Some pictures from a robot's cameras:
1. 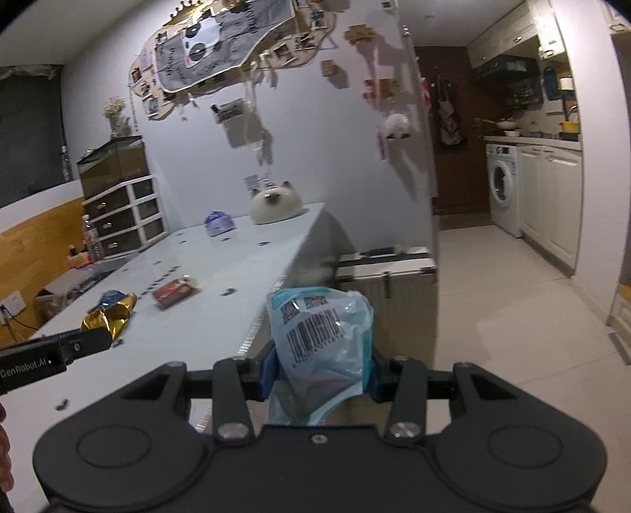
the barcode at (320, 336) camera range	4.5 inches
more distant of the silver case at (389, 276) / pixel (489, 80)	Pixel (489, 80)
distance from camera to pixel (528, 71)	65.2 inches
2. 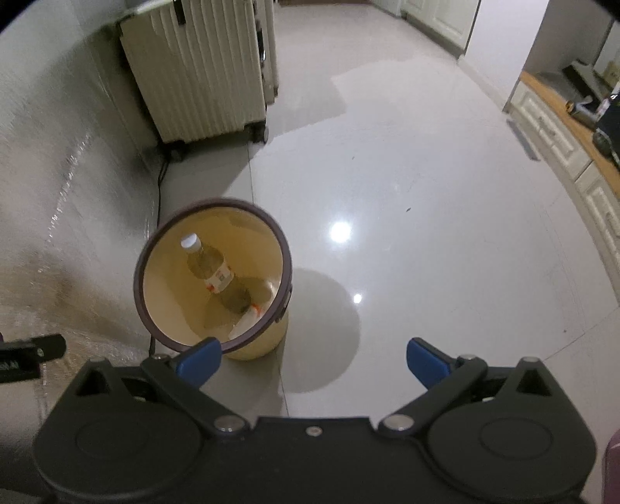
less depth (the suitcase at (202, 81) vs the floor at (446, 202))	The suitcase
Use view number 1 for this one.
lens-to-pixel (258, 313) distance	16.6 inches
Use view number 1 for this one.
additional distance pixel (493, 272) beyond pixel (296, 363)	67.6 inches
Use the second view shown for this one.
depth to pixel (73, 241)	13.4 inches
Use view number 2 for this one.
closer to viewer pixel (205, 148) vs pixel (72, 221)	Pixel (72, 221)
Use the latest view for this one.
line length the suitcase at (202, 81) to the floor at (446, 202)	30.3 inches
